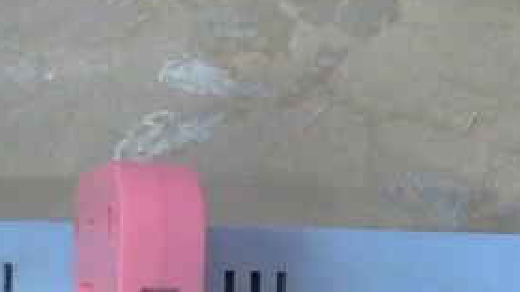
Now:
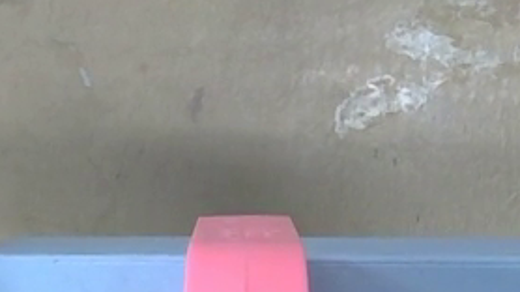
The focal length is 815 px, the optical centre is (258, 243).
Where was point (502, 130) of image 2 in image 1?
[291, 159]
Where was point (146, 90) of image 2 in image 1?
out of view
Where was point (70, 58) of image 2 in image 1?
out of view
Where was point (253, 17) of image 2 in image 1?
[1, 53]
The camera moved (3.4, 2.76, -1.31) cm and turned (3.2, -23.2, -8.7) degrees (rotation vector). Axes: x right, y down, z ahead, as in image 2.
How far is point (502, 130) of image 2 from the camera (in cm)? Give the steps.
In image 1: (291, 159)
Lens distortion: small
With the camera's turn undone = (291, 159) rotated by (-3.2, 23.2, 8.7) degrees = (656, 232)
Shift in x = 656 - 502 = 154 px
Pixels from centre = 656 - 258 = 398 px
Depth = (focal length × move right - pixels from centre × move ahead) / shift = (815 × 3.4 - 398 × (-1.31)) / 154 = (2771 - (-521.38)) / 154 = 3292.38 / 154 = 21.4 cm
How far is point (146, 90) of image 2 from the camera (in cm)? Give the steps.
In image 1: out of view, so can't triangulate
Depth by eye ≈ 28.1 cm
